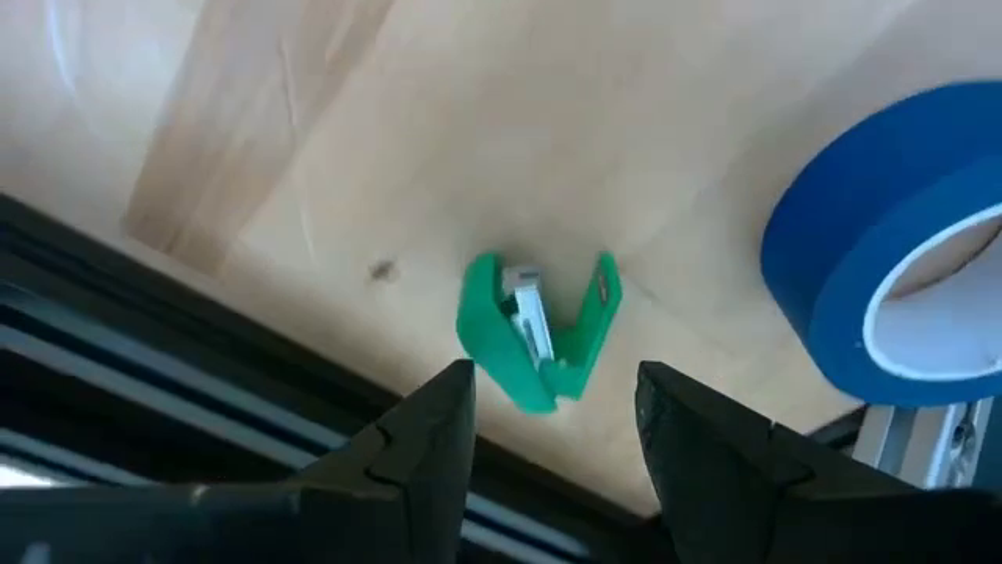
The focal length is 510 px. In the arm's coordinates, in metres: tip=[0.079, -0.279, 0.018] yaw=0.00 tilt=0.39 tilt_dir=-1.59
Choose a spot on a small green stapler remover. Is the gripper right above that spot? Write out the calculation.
Small green stapler remover: pixel (539, 328)
Spot straight below the gripper: (550, 350)
Offset right in the image ≈ -0.003 m
Offset up in the image ≈ 0.005 m
Image right, in the arm's axes = (cos(yaw), sin(yaw)) = (cos(0.00), sin(0.00)) = (1.000, 0.000)
Image up, in the arm's axes = (-sin(yaw), cos(yaw)) = (0.000, 1.000)
Move = offset right * image right + offset up * image up = -0.003 * (1.000, 0.000) + 0.005 * (0.000, 1.000) = (-0.003, 0.005) m
New position = tip + move = (0.079, -0.279) + (-0.003, 0.005) = (0.076, -0.274) m
Length of the move = sqrt((-0.003)^2 + 0.005^2) = 0.006 m
Lined up (within 0.02 m)? 0.006 < 0.02, so yes
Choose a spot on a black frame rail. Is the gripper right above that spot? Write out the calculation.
Black frame rail: pixel (187, 361)
Spot straight below the gripper: (550, 350)
Offset right in the image ≈ -0.088 m
Offset up in the image ≈ -0.008 m
Image right, in the arm's axes = (cos(yaw), sin(yaw)) = (cos(0.00), sin(0.00)) = (1.000, 0.000)
Image up, in the arm's axes = (-sin(yaw), cos(yaw)) = (0.000, 1.000)
Move = offset right * image right + offset up * image up = -0.088 * (1.000, 0.000) + (-0.008) * (0.000, 1.000) = (-0.088, -0.008) m
New position = tip + move = (0.079, -0.279) + (-0.088, -0.008) = (-0.009, -0.287) m
Length of the move = sqrt((-0.088)^2 + (-0.008)^2) = 0.088 m
Lined up (within 0.02 m)? 0.088 >= 0.02, so no
